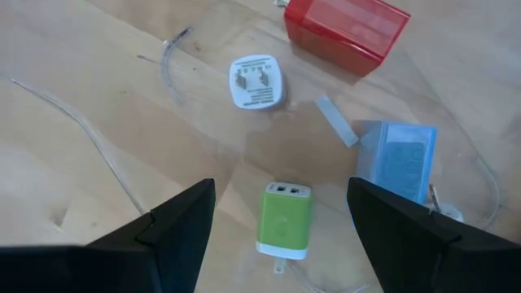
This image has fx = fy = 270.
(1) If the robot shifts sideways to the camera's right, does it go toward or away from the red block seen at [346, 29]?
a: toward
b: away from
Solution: a: toward
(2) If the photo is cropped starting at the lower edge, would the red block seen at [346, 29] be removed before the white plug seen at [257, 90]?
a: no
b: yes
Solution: a: no
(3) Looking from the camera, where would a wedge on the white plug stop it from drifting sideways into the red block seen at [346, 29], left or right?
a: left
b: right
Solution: b: right
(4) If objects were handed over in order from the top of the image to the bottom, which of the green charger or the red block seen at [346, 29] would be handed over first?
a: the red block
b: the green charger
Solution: a: the red block
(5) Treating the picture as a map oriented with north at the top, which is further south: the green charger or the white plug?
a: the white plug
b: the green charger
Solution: b: the green charger
